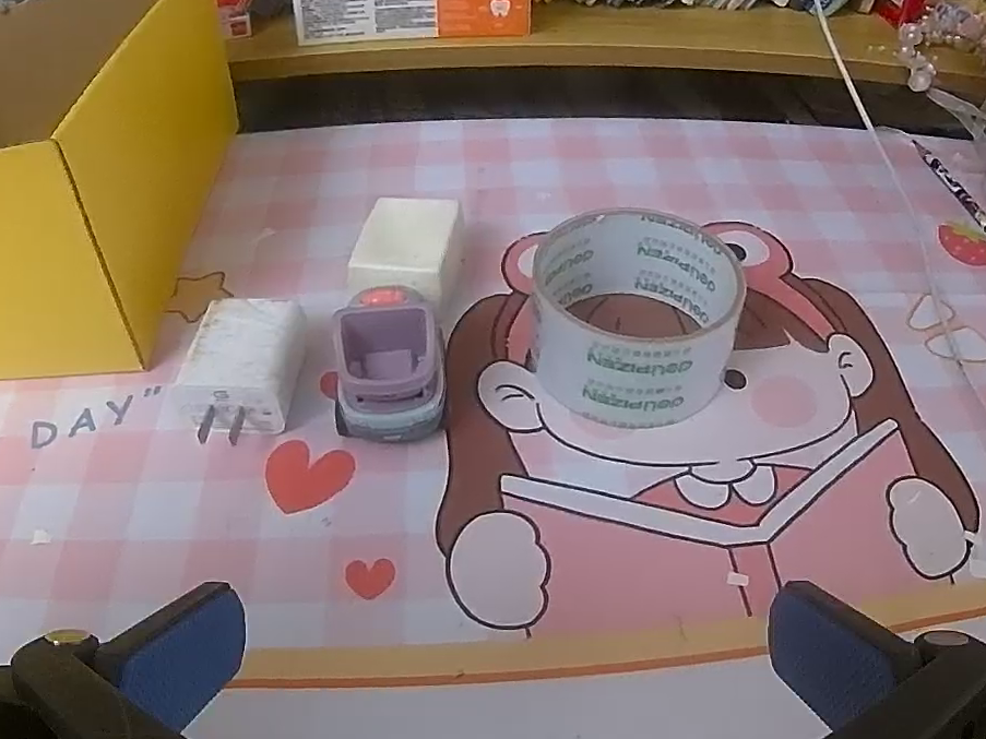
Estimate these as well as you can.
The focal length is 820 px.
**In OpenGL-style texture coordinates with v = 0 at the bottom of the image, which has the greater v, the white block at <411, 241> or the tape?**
the white block

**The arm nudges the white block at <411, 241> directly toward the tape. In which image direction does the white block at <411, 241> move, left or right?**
right

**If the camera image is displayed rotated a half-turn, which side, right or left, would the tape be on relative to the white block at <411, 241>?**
left

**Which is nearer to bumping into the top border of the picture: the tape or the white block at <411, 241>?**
the white block

